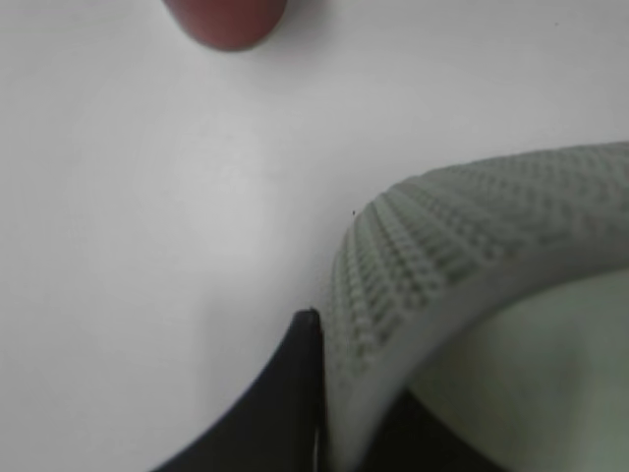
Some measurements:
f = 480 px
Prompt: For this image, determine the depth of the spot at pixel <17, 318>. Answer in inches. Leave out the unit.
Response: 9.5

Prompt: The spot at pixel <17, 318> from the spot at pixel <156, 242>, distance? Answer in inches. Leave out the unit.
Response: 3.0

Prompt: Tell me how far into the scene the spot at pixel <115, 22> sits, measured from the camera. Answer in inches. Leave out the unit.
Response: 9.4

Prompt: dist the spot at pixel <115, 22> to the spot at pixel <349, 207>? Answer in inches. Leave out the unit.
Response: 5.8

Prompt: Is the spot at pixel <526, 99> less than 5.6 inches from the camera? (Y/N)
Response: N.

Prompt: Depth of the spot at pixel <349, 207> from the viewer? Answer in inches. Leave out the unit.
Response: 9.8

